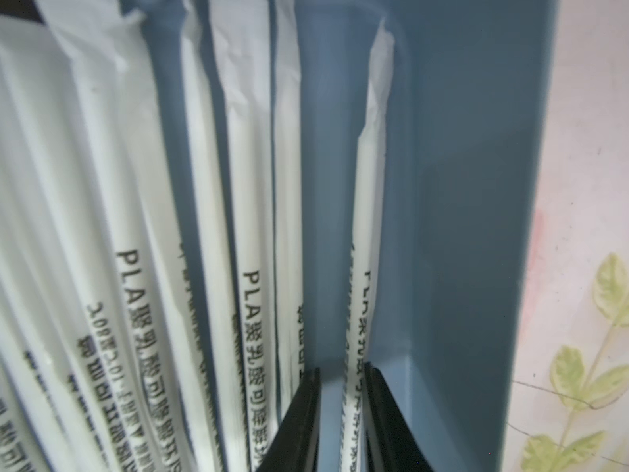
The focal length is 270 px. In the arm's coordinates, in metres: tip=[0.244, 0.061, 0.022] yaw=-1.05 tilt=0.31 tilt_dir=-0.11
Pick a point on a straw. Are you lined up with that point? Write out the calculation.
Straw: at (369, 185)
Spot straight below the gripper: (336, 370)
Error right in the picture ~ 0.009 m
Error up in the picture ~ 0.066 m
Picture right, in the arm's axes = (cos(yaw), sin(yaw)) = (cos(-1.05), sin(-1.05)) = (0.498, -0.867)
Picture up, in the arm's axes = (-sin(yaw), cos(yaw)) = (0.867, 0.498)
Move = error right * picture right + error up * picture up = 0.009 * (0.498, -0.867) + 0.066 * (0.867, 0.498) = (0.062, 0.025) m
Target = tip + move = (0.244, 0.061) + (0.062, 0.025) = (0.306, 0.086) m
Length of the move = sqrt(0.062**2 + 0.025**2) = 0.067 m
Lined up (within 0.02 m)? 0.067 >= 0.02, so no
